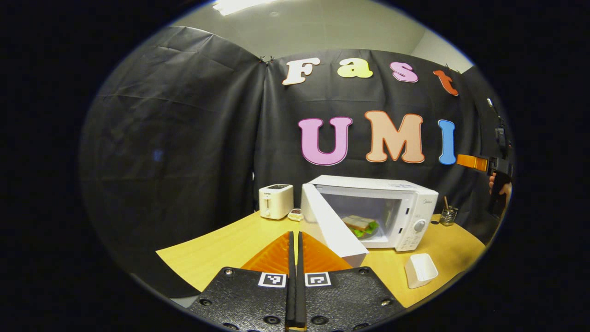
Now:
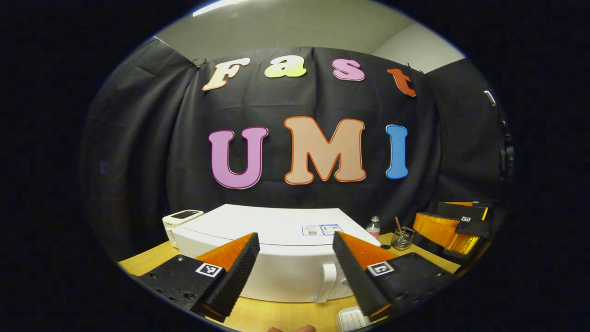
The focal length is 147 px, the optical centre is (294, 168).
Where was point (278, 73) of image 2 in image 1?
[349, 74]
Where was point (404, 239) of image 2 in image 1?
[450, 214]
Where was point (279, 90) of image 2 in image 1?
[355, 88]
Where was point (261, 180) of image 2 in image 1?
[346, 158]
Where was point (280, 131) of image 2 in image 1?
[360, 121]
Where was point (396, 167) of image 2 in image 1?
[446, 154]
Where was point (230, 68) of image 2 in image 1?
[303, 67]
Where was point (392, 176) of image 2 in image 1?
[443, 162]
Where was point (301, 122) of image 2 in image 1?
[377, 115]
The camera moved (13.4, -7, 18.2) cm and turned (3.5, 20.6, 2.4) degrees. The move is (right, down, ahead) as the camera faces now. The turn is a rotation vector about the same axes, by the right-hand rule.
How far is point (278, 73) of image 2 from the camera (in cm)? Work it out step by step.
In image 1: (349, 74)
Lens distortion: too large to triangulate
Estimated depth ≈ 62.6 cm
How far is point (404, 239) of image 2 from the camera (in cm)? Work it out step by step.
In image 1: (450, 214)
Lens distortion: too large to triangulate
Estimated depth ≈ 39.9 cm
